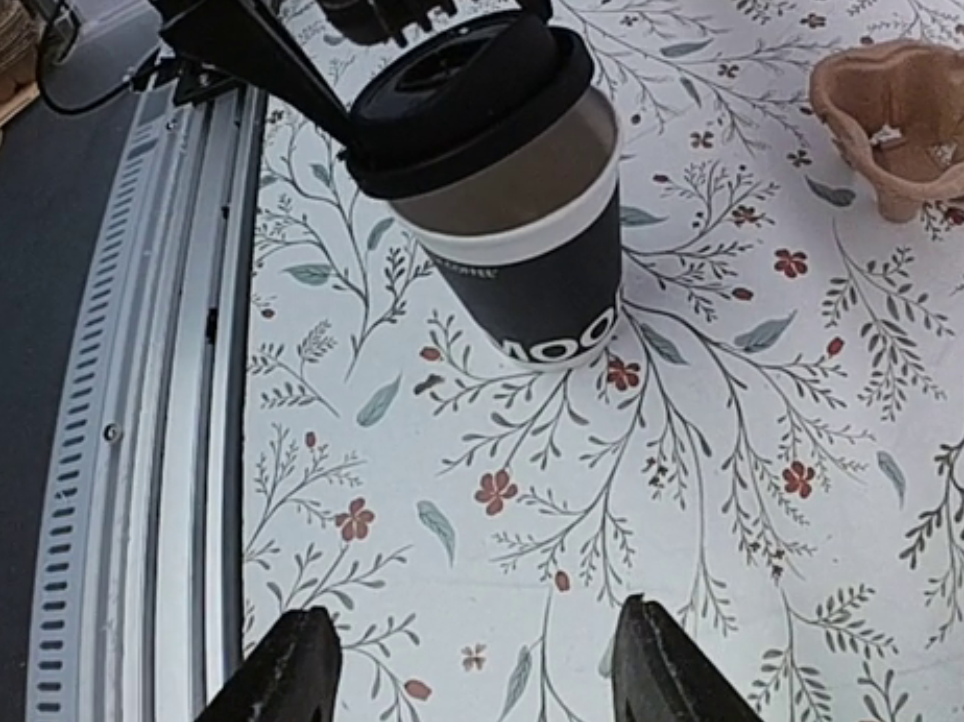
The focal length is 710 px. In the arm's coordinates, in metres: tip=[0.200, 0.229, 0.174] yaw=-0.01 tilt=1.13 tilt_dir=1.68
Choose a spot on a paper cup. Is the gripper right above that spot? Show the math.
Paper cup: at (520, 249)
Spot straight below the gripper: (596, 701)
Gap right in the image ≈ 0.001 m
Gap up in the image ≈ 0.132 m
Image right, in the arm's axes = (cos(yaw), sin(yaw)) = (cos(-0.01), sin(-0.01)) = (1.000, -0.010)
Image up, in the arm's axes = (-sin(yaw), cos(yaw)) = (0.010, 1.000)
Move = gap right · image right + gap up · image up = 0.001 · (1.000, -0.010) + 0.132 · (0.010, 1.000) = (0.002, 0.132) m
New position = tip + move = (0.200, 0.229) + (0.002, 0.132) = (0.202, 0.361) m
Length of the move = √(0.002² + 0.132²) = 0.132 m
Lined up (within 0.02 m)? 0.132 ≥ 0.02, so no
